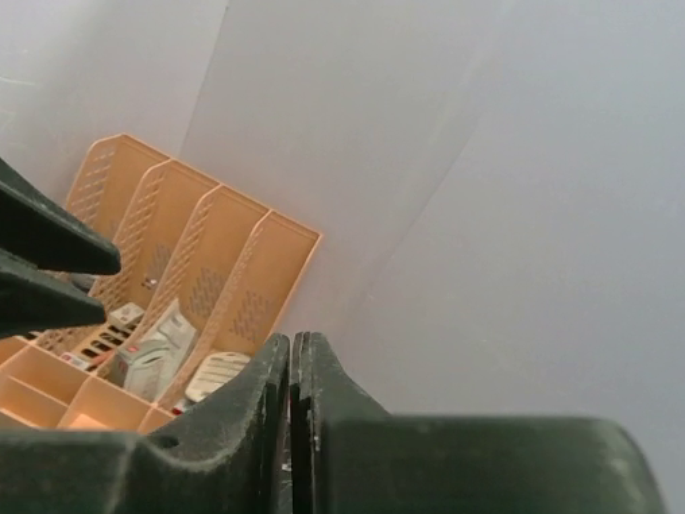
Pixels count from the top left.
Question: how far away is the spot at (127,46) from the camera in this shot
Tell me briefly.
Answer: Close to 71.7 cm.

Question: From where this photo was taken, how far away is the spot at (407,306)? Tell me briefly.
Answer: Approximately 73.7 cm.

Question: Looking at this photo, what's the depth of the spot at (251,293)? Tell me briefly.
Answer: The spot at (251,293) sits about 81.7 cm away.

